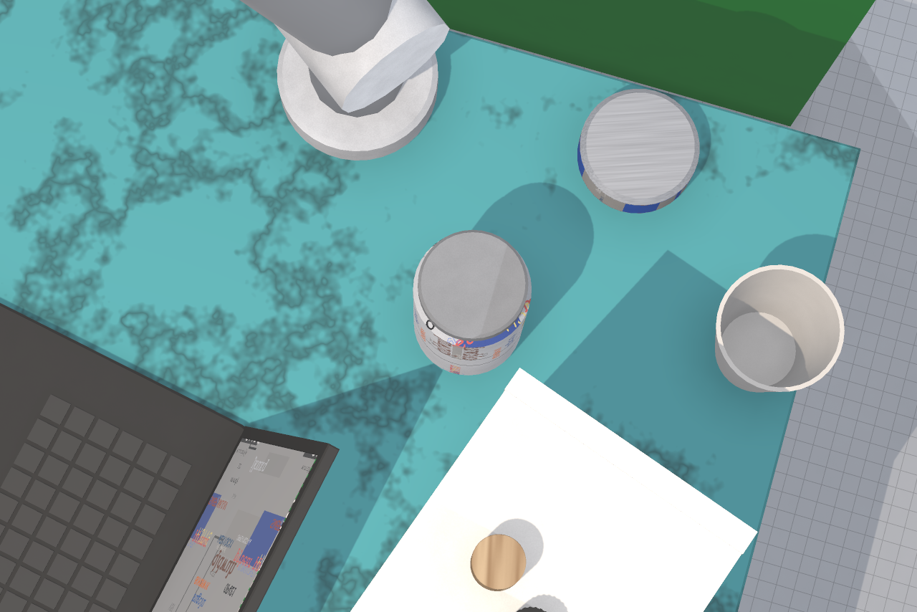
From where this photo was taken, how far away is the cup at [778, 330]?
(a) 2.7 meters (b) 1.5 meters
b
Given 1 meter, is the spot at pixel [248, 500] nearer the camera than that?
(a) Yes (b) No
b
whats closer to the camera the cylinder at [498, 562] or the can at [637, 150]
(a) the cylinder (b) the can
a
